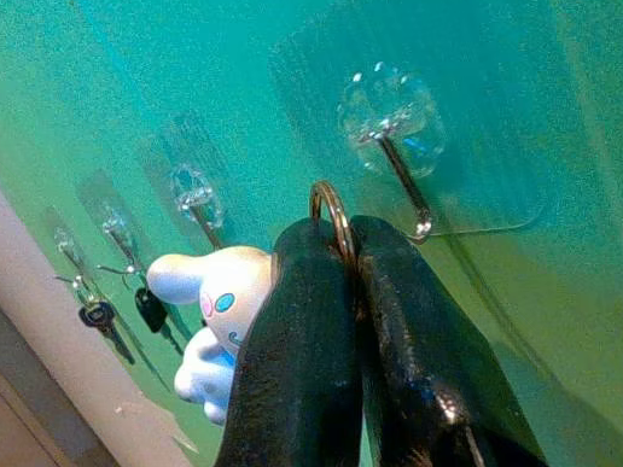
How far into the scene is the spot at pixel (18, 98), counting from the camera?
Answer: ~262 millimetres
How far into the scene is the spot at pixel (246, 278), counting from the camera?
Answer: ~113 millimetres
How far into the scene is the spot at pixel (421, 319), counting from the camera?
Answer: ~67 millimetres
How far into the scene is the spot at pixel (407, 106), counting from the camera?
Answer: ~100 millimetres
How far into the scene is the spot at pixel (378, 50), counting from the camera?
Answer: ~98 millimetres
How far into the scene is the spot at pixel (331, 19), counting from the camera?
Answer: ~101 millimetres
